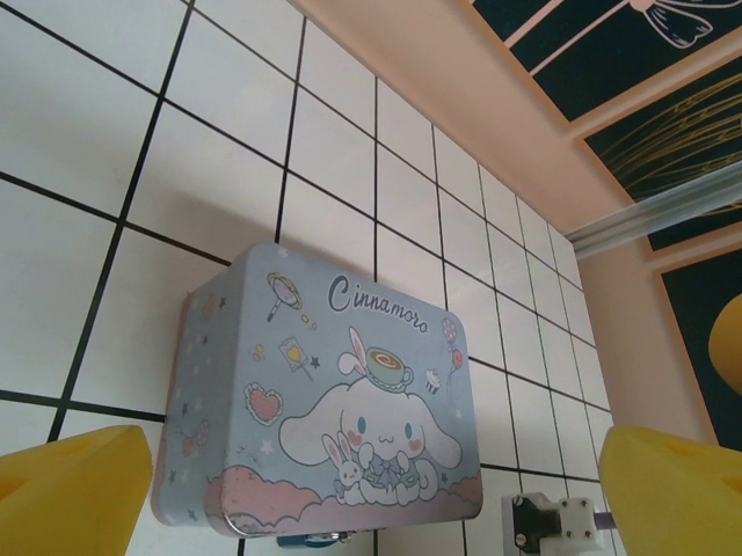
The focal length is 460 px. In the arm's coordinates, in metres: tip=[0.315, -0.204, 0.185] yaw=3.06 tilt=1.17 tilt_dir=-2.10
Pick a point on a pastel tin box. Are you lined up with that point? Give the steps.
Pastel tin box: at (320, 408)
Where the gripper would land if lowered vertically: (88, 495)
Gap right in the image ≈ 0.066 m
Gap up in the image ≈ 0.038 m
Image right, in the arm's axes = (cos(yaw), sin(yaw)) = (cos(3.06), sin(3.06)) = (-0.997, 0.082)
Image up, in the arm's axes = (-sin(yaw), cos(yaw)) = (-0.082, -0.997)
Move = gap right × image right + gap up × image up = 0.066 × (-0.997, 0.082) + 0.038 × (-0.082, -0.997) = (-0.069, -0.032) m
Target = tip + move = (0.315, -0.204) + (-0.069, -0.032) = (0.246, -0.236) m
Length of the move = √((-0.069)² + (-0.032)²) = 0.076 m
Lined up (within 0.02 m)? 0.076 ≥ 0.02, so no
